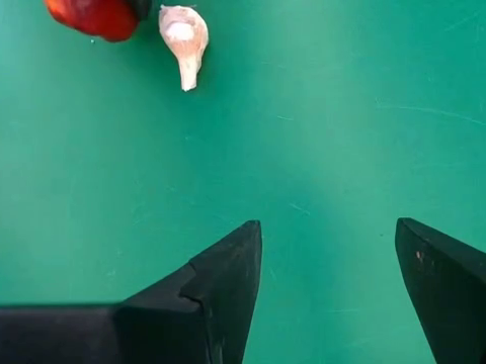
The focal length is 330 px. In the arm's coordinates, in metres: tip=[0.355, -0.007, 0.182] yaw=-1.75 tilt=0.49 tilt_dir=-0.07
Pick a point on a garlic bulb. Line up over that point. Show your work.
Garlic bulb: at (182, 24)
Where the gripper would land: (315, 228)
Error right in the picture ~ -0.109 m
Error up in the picture ~ 0.168 m
Picture right, in the arm's axes = (cos(yaw), sin(yaw)) = (cos(-1.75), sin(-1.75)) = (-0.178, -0.984)
Picture up, in the arm's axes = (-sin(yaw), cos(yaw)) = (0.984, -0.178)
Move = error right * picture right + error up * picture up = -0.109 * (-0.178, -0.984) + 0.168 * (0.984, -0.178) = (0.185, 0.077) m
Target = tip + move = (0.355, -0.007) + (0.185, 0.077) = (0.540, 0.070) m
Distance to move = sqrt(0.185**2 + 0.077**2) = 0.200 m
Lined up before the move (within 0.02 m)? 0.200 >= 0.02, so no
